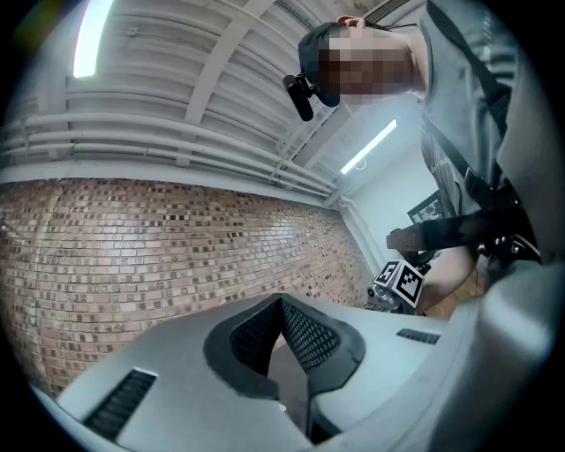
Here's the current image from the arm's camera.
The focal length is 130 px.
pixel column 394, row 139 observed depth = 2.02 m
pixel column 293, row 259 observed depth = 1.50 m
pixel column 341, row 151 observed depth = 2.28 m
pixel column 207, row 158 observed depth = 1.26 m
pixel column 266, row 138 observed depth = 1.68 m
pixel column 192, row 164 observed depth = 1.31 m
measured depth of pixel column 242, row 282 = 1.01 m
